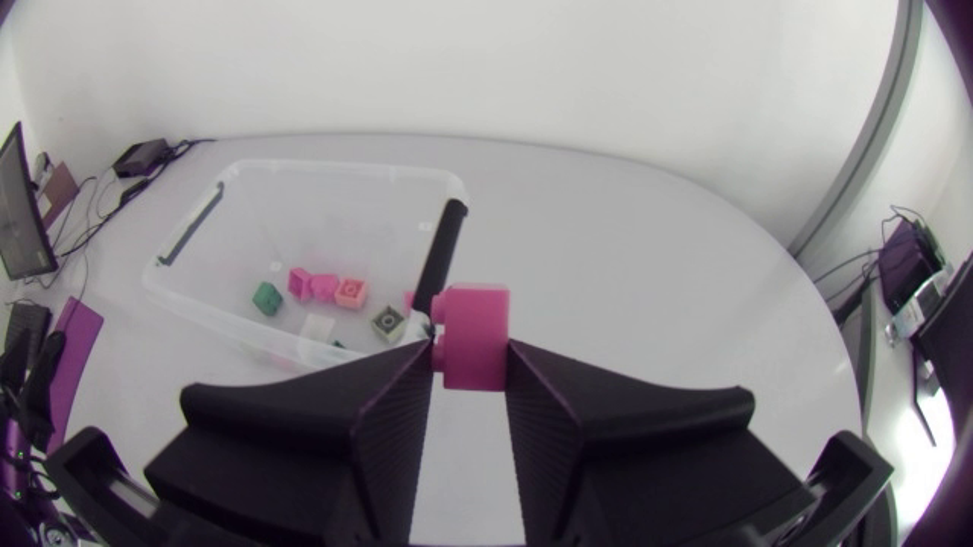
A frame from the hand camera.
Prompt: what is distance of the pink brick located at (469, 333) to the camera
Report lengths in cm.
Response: About 10.5 cm

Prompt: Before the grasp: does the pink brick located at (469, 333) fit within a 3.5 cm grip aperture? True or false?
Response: True

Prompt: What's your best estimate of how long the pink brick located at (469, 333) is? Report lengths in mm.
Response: About 33 mm

